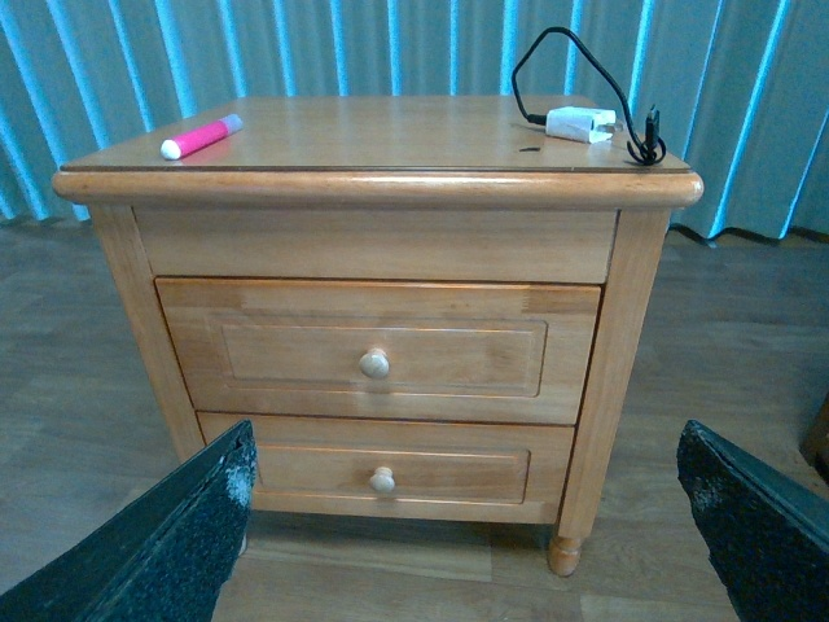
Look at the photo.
Query: By how much, and which way, is the drawer located at (285, 347) off to the side of the gripper?
Result: 12.5 centimetres left, approximately.
Query: What distance separates the drawer located at (285, 347) from the camera?
Result: That's 45.9 centimetres.
